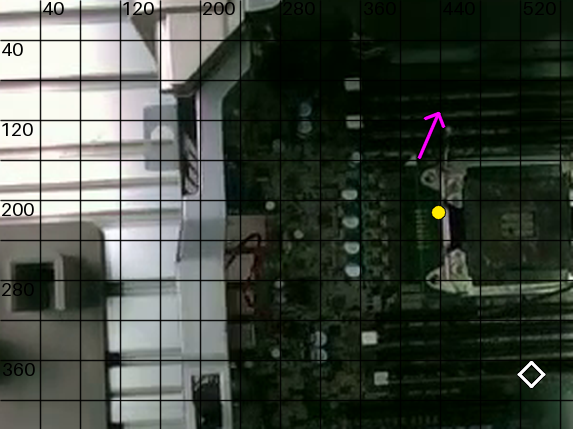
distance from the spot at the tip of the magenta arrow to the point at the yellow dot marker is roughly 55 millimeters
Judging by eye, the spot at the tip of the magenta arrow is 418 millimeters from the camera.
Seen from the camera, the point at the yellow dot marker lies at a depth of 413 millimeters.
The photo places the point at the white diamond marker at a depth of 406 millimeters.
